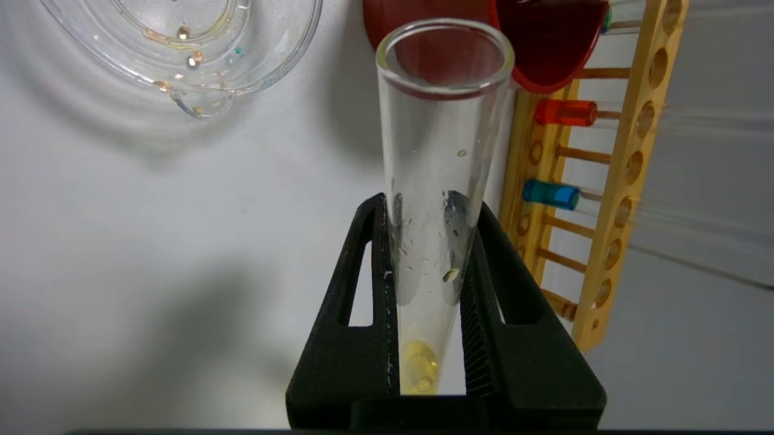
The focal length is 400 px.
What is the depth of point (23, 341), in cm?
15.3
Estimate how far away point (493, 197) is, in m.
0.309
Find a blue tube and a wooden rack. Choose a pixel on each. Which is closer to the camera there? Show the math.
Blue tube: pixel (554, 194), depth: about 28.9 cm
Wooden rack: pixel (629, 169), depth: about 25.7 cm
Comparison: 25.7 < 28.9
Closer to the camera: wooden rack
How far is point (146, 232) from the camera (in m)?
0.170
